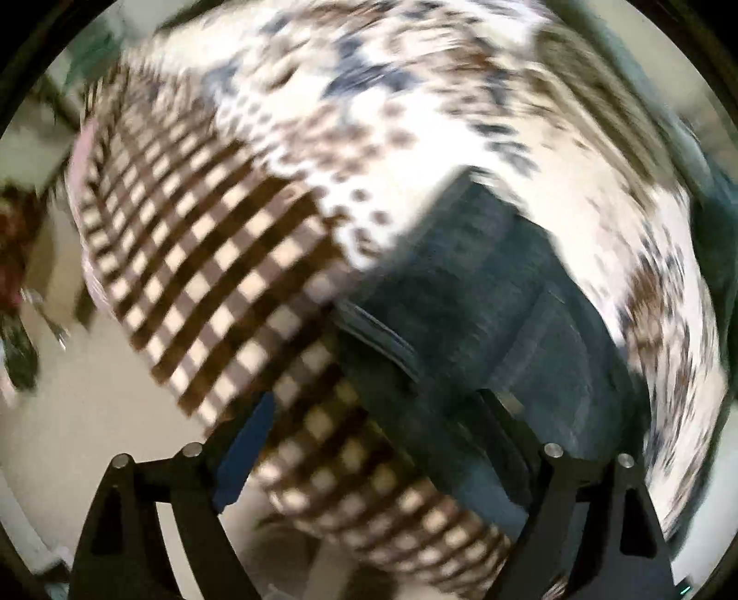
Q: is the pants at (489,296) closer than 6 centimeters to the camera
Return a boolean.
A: False
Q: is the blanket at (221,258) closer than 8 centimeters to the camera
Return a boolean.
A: False
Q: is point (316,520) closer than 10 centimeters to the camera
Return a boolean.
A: False
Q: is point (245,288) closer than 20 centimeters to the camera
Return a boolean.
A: True
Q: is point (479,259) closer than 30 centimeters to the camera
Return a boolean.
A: True
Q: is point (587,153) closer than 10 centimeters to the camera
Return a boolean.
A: False
